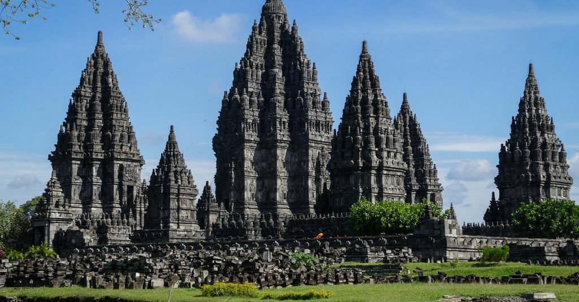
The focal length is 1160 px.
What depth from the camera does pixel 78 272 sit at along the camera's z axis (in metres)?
67.8

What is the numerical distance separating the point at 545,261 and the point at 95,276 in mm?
28466

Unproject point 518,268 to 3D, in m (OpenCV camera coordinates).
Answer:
(12.43, 6.42, 63.25)

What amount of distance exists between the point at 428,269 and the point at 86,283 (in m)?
19.8

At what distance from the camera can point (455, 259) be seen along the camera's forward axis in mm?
75500

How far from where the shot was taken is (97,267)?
7150 cm

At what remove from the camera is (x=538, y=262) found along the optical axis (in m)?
71.9

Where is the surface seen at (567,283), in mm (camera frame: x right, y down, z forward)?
(12974, 6177, 54344)

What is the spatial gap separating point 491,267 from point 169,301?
22.2 metres

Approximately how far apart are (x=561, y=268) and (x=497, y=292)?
15.5 meters

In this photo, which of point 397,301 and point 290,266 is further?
point 290,266

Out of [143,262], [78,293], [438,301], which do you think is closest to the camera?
[438,301]

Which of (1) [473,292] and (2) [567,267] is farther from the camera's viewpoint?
(2) [567,267]

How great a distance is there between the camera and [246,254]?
232 feet

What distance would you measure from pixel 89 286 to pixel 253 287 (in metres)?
10.7

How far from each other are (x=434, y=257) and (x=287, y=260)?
632 inches

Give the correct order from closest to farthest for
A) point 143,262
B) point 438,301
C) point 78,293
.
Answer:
point 438,301 → point 78,293 → point 143,262

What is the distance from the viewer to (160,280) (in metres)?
59.2

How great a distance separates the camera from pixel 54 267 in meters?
68.0

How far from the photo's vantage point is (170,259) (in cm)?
7188

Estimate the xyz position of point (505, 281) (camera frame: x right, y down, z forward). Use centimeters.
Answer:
(1037, 628, 5594)

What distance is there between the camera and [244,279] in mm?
56625

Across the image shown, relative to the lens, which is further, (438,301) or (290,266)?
(290,266)
